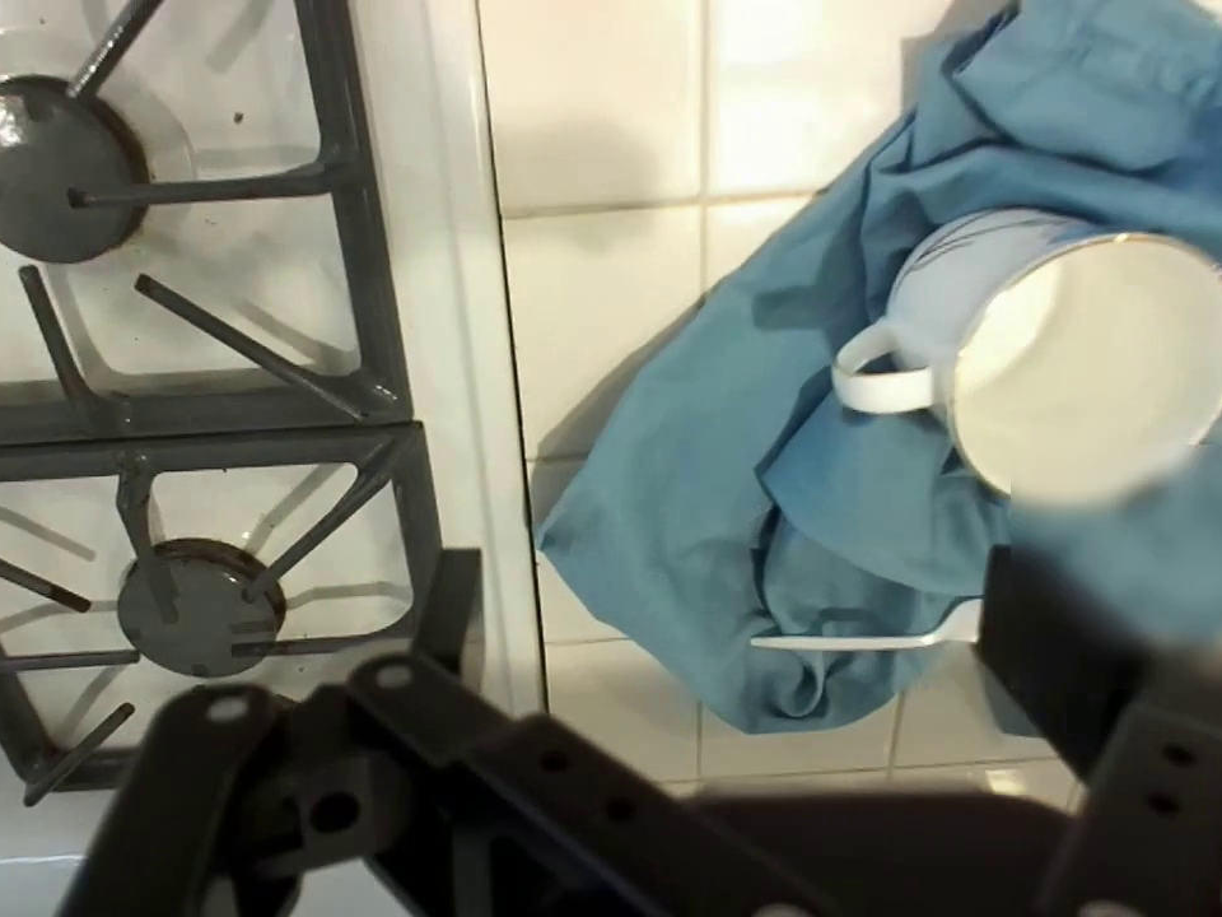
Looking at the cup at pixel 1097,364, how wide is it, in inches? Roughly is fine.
Roughly 5 inches
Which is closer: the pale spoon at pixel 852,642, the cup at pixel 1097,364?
The cup
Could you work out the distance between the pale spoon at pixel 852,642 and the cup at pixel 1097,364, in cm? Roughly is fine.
Roughly 20 centimeters
